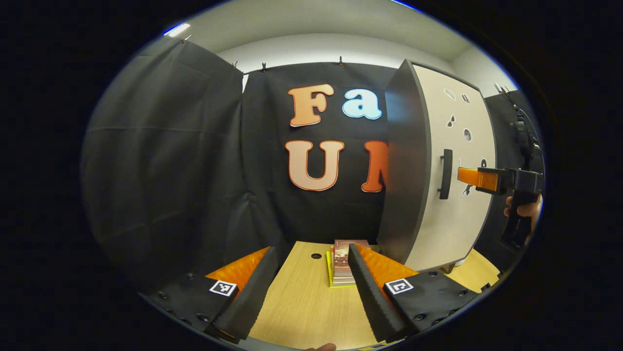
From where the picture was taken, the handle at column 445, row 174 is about 278mm away.
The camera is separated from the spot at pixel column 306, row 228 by 914mm.
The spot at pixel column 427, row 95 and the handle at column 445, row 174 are 248mm apart.
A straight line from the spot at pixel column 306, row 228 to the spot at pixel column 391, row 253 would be 558mm long.
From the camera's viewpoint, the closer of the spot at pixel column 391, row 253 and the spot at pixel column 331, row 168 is the spot at pixel column 391, row 253.
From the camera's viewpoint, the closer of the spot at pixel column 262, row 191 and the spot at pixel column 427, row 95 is the spot at pixel column 427, row 95.
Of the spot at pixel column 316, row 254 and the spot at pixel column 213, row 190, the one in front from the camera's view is the spot at pixel column 213, row 190.
